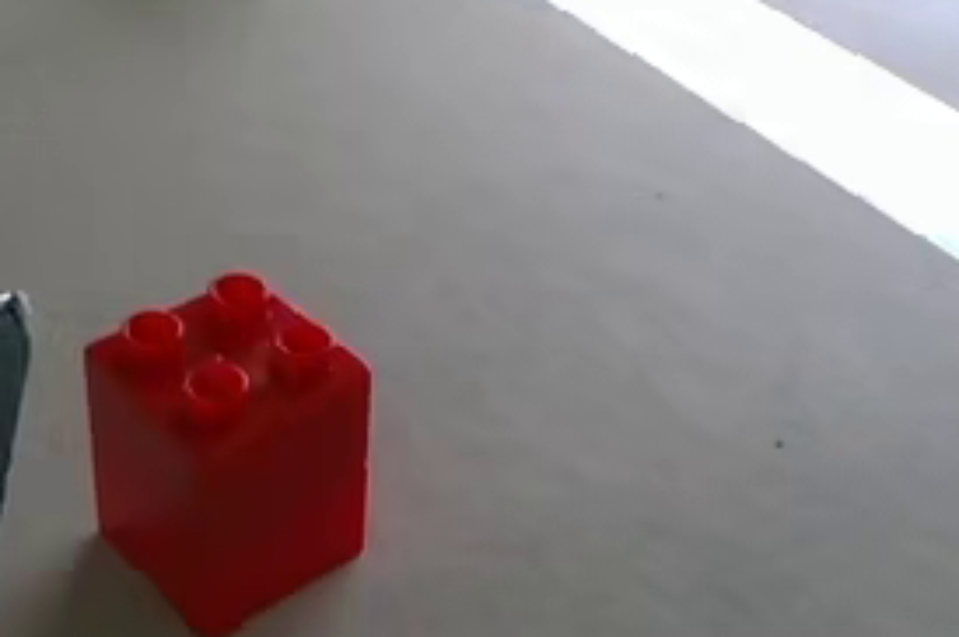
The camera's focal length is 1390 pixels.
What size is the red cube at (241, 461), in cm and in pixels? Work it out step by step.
Actual size ≈ 4.6 cm
Edges: (151, 313), (313, 580)
Size in the image = √((313 − 151)² + (580 − 313)²) = 312 px
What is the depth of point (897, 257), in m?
0.290
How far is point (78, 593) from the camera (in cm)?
20.3
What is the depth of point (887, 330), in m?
0.267
